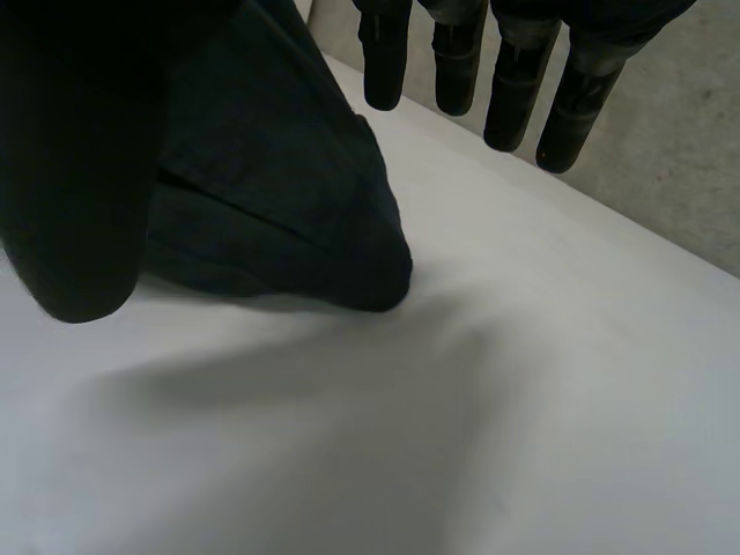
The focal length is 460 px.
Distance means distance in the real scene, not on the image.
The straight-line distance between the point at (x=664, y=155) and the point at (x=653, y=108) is six centimetres.
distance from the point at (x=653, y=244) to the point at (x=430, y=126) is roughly thirty-one centimetres
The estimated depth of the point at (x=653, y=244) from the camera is fifty centimetres.
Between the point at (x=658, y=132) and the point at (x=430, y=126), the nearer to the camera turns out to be the point at (x=658, y=132).
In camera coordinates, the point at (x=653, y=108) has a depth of fifty-two centimetres.
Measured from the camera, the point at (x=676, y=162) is fifty-two centimetres away.
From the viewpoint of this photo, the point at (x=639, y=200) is fifty-five centimetres away.
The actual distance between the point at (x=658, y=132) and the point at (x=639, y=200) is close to eight centimetres.
